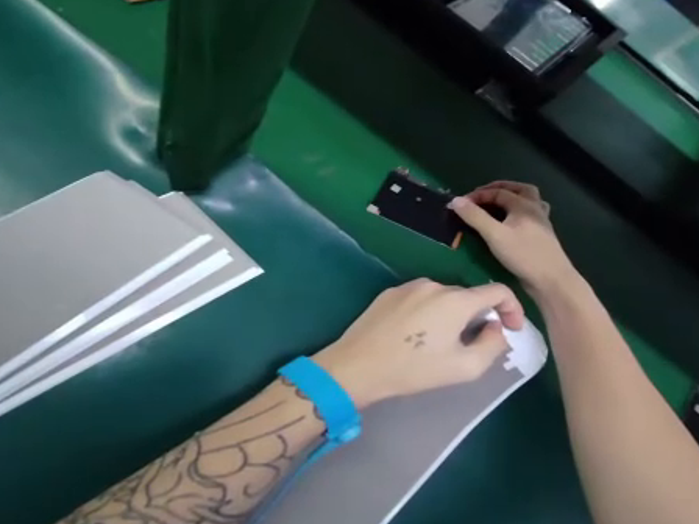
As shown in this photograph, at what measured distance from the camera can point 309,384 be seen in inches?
11.58

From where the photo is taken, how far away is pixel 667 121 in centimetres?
64.1

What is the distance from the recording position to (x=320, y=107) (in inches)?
15.99

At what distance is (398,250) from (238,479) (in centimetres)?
22.4

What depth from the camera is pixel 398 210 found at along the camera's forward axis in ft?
1.361

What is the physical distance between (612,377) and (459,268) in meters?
0.153

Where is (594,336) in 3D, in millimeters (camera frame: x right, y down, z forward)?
(176, 70, 342)

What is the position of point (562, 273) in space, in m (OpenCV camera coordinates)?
(0.164, 0.011, 0.363)

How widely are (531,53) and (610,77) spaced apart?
0.518 ft

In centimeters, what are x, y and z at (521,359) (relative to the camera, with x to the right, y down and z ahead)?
(13.3, 9.9, 37.7)

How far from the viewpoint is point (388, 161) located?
1.420ft

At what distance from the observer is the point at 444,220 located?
43.2 cm

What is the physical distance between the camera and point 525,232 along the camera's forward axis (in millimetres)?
385

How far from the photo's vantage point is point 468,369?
304 mm

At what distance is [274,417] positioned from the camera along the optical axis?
28.1 centimetres

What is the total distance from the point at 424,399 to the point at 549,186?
13.33 inches
